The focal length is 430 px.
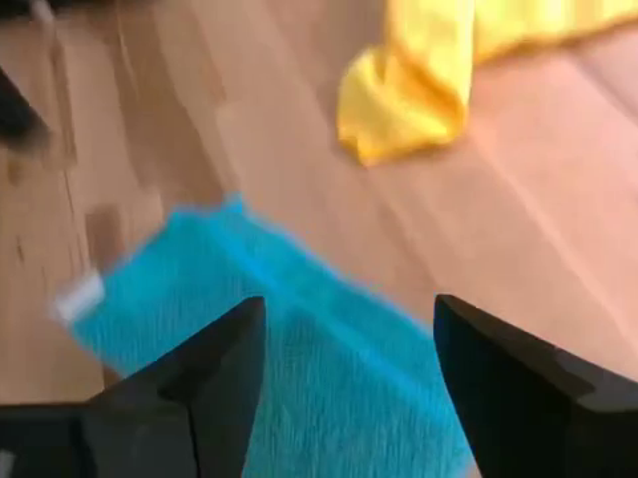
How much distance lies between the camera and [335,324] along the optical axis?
0.598 ft

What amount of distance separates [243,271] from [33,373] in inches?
4.00

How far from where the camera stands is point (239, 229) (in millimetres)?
209

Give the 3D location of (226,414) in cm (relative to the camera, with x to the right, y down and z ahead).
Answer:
(-1.6, 3.0, 7.3)

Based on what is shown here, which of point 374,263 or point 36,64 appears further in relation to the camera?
point 36,64

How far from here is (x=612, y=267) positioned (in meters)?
0.19

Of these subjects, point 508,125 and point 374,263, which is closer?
point 374,263

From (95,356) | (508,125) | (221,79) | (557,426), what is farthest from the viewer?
(221,79)

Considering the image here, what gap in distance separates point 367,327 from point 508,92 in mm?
156

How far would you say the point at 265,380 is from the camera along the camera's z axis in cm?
17.3

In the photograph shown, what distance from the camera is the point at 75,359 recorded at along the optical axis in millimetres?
187

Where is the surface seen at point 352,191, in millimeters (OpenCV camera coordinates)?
(17, -23, 215)

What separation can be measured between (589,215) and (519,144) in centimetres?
4.9

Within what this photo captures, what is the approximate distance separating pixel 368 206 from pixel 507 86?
0.361ft

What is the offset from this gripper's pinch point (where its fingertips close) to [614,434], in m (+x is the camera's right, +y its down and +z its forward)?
(0.026, 0.004, -0.058)

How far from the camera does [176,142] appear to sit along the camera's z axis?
241mm

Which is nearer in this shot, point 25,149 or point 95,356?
point 95,356

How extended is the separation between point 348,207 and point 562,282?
0.327ft

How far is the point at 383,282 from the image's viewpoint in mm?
191

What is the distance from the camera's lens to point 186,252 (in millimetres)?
206

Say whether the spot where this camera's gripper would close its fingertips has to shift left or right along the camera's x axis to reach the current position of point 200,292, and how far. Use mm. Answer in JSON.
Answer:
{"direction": "left", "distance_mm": 63}

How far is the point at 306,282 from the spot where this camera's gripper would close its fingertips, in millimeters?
85

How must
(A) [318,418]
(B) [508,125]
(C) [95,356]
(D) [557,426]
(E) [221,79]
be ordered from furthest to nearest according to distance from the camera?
1. (E) [221,79]
2. (B) [508,125]
3. (C) [95,356]
4. (A) [318,418]
5. (D) [557,426]

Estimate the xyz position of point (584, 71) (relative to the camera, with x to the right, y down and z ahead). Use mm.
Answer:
(148, -94, 242)

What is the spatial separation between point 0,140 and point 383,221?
9.18 inches

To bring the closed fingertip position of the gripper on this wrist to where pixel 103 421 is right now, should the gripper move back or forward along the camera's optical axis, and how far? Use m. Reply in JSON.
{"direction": "back", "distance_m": 0.072}

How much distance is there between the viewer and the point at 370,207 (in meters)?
0.21
